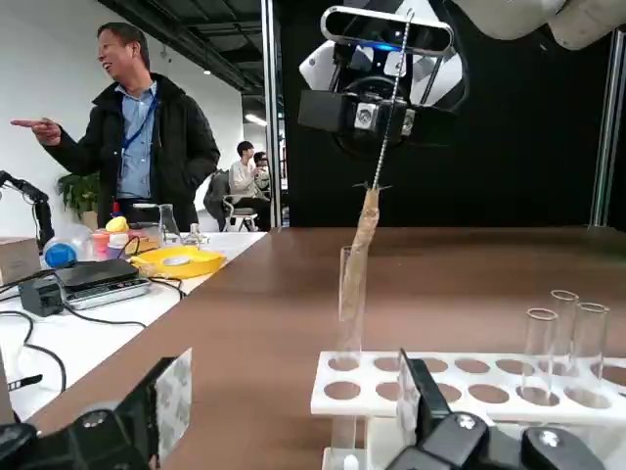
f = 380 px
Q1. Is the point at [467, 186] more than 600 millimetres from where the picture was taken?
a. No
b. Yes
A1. b.

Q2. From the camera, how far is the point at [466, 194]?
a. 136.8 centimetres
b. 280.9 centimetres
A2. a.

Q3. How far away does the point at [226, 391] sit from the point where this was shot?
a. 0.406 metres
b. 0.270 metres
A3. a.

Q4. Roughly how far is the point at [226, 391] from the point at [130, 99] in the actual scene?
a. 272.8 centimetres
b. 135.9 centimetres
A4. b.

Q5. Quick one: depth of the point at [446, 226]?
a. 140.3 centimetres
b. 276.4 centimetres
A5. a.

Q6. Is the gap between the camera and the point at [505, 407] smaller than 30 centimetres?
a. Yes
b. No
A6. a.

